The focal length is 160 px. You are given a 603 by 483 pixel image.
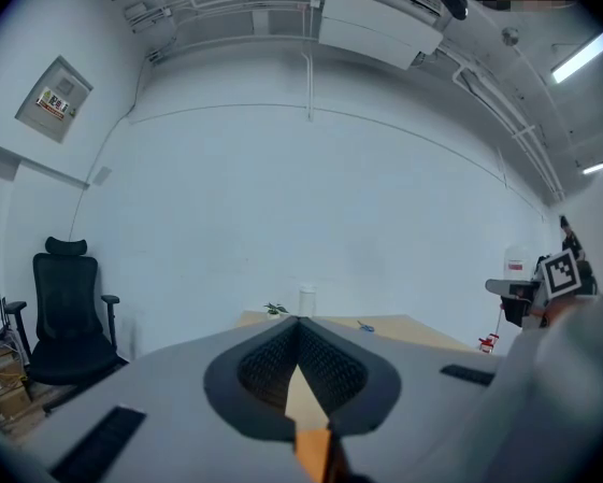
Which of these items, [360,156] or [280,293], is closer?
[280,293]

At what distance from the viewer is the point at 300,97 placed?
3.169 feet

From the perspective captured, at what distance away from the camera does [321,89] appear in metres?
1.000

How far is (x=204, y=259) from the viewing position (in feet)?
2.757

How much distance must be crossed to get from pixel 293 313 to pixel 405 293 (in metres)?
0.722

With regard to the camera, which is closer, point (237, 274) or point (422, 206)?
point (237, 274)

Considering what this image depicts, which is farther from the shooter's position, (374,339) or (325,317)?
(325,317)

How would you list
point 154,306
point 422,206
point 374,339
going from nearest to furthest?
point 374,339
point 154,306
point 422,206

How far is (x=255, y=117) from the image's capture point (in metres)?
0.928

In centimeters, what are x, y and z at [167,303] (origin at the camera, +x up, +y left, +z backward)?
(-39.2, 82.9, -79.5)

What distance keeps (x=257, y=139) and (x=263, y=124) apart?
0.133 metres

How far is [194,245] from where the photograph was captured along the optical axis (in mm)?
839

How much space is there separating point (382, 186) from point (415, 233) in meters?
0.388

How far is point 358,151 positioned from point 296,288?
96.2cm

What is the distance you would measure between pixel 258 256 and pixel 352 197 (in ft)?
2.127

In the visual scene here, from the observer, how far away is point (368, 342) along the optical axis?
7.5cm

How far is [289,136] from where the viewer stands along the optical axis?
93.8cm

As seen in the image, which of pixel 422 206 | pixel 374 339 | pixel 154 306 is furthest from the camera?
pixel 422 206

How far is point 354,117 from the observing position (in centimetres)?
99.8

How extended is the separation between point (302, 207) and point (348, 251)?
36.6 cm

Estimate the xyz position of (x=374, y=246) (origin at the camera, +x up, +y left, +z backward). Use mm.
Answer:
(-33, -439, -933)

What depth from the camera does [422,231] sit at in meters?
0.977

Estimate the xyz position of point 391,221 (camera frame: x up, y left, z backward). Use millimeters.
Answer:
(128, -573, -958)
